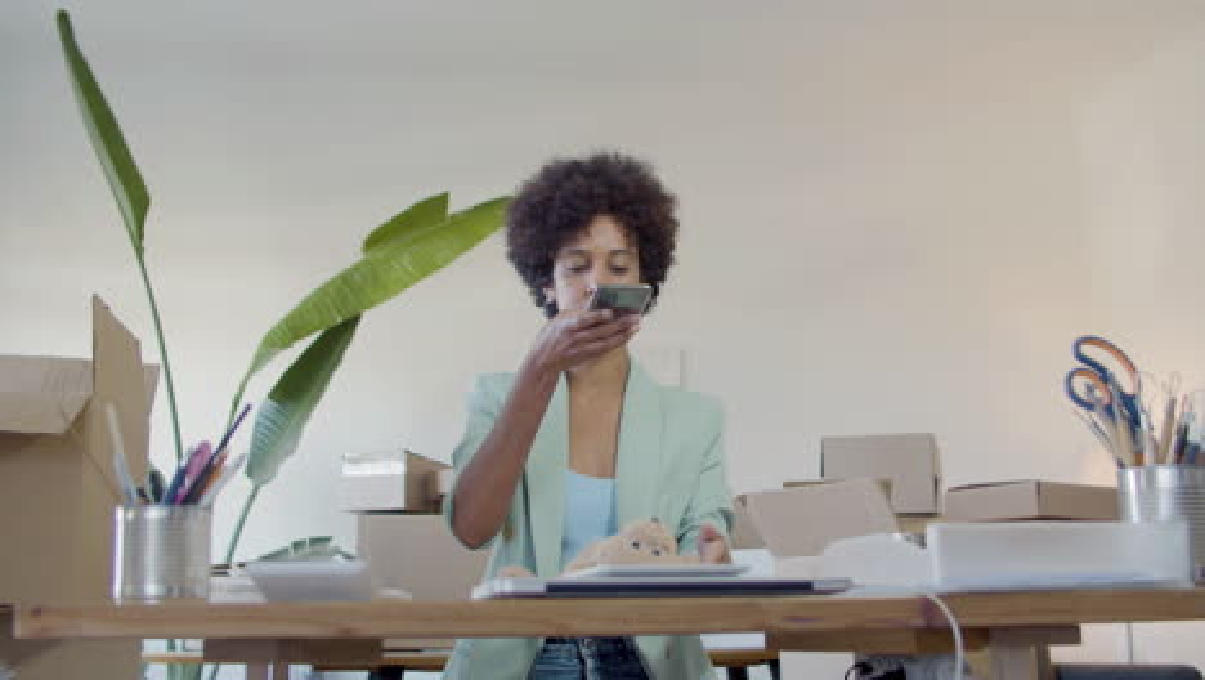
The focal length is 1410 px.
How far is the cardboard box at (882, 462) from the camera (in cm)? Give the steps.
Edges: (820, 473), (942, 473)
Physical size parallel to the image plane ≈ 30.6 cm
Size in the image = 942 - 820 = 122 px
Distance from the camera = focal length × physical size / size in the image = 1410 × 30.6 / 122 = 353.7 cm
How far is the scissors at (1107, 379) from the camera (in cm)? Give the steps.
Edges: (1076, 339), (1140, 427)
Physical size parallel to the image plane ≈ 10.0 cm
Size in the image = √((1140 - 1076)² + (427 - 339)²) = 109 px
Distance from the camera = focal length × physical size / size in the image = 1410 × 10.0 / 109 = 129.4 cm
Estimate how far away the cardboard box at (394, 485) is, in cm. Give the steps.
Edges: (339, 468), (450, 468)
Physical size parallel to the image plane ≈ 27.1 cm
Size in the image = 450 - 339 = 111 px
Distance from the camera = focal length × physical size / size in the image = 1410 × 27.1 / 111 = 344.2 cm
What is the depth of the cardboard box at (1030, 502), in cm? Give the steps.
Edges: (943, 499), (1118, 499)
Physical size parallel to the image plane ≈ 30.1 cm
Size in the image = 1118 - 943 = 175 px
Distance from the camera = focal length × physical size / size in the image = 1410 × 30.1 / 175 = 242.5 cm
